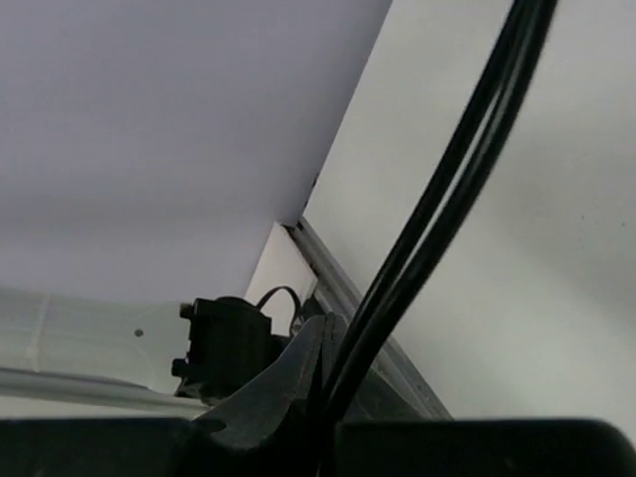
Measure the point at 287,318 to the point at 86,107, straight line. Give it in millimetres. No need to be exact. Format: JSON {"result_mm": 332}
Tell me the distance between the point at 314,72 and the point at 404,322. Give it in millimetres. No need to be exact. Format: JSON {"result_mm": 376}
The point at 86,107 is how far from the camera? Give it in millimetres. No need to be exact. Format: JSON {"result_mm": 608}
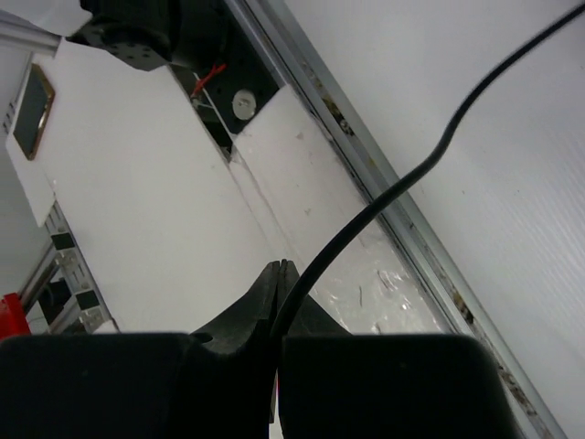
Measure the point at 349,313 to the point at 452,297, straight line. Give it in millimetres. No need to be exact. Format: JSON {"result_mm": 93}
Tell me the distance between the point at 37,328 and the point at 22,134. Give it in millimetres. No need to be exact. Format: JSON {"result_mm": 414}
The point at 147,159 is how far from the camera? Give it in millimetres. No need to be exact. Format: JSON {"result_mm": 480}
